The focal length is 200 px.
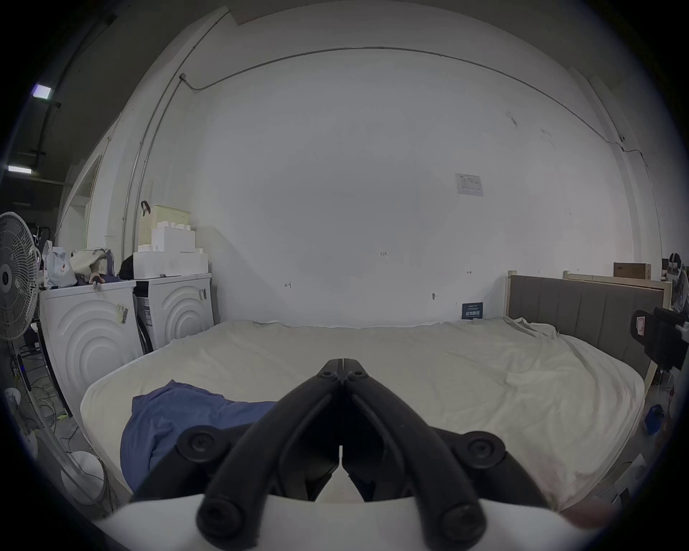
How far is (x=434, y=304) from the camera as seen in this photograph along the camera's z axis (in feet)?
4.165

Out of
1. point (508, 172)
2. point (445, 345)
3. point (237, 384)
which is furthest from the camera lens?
point (508, 172)

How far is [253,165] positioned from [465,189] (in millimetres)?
1602

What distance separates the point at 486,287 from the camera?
1.232 metres

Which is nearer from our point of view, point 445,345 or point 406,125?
point 445,345

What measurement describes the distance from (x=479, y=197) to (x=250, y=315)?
190.4 centimetres

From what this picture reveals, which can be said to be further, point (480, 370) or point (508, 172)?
point (508, 172)

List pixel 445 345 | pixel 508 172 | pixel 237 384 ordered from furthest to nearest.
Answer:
pixel 508 172, pixel 445 345, pixel 237 384

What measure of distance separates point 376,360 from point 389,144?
1384mm

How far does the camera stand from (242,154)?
52.55 inches

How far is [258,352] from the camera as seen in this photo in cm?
79.5

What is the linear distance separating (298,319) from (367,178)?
3.504 ft

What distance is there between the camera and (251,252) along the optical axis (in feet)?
4.483

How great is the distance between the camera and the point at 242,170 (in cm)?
134.2

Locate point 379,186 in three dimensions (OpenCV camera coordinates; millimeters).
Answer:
(231, -603, 1271)

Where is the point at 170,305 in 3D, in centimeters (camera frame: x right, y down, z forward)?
(-99.7, 16.6, 87.4)

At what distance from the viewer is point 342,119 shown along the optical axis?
1256 millimetres

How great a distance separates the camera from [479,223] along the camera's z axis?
122.0 cm

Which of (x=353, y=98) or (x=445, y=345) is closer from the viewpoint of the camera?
(x=445, y=345)

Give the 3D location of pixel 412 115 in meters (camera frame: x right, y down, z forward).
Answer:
(0.525, -1.259, 1.210)

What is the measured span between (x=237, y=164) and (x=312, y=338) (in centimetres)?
145.5

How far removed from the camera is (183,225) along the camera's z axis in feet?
3.460

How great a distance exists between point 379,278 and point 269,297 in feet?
2.509
